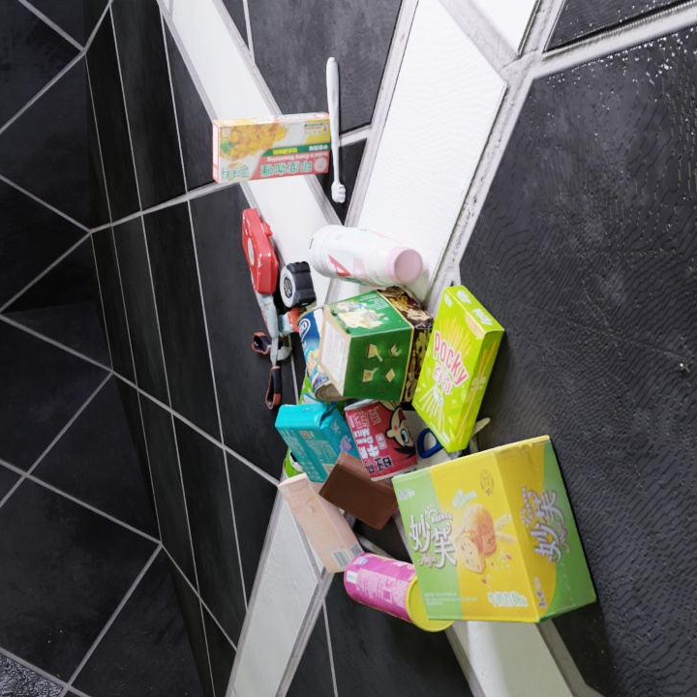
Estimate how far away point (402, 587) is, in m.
1.081
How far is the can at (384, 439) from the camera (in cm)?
106.2
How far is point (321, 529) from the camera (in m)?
1.302
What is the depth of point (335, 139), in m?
1.122
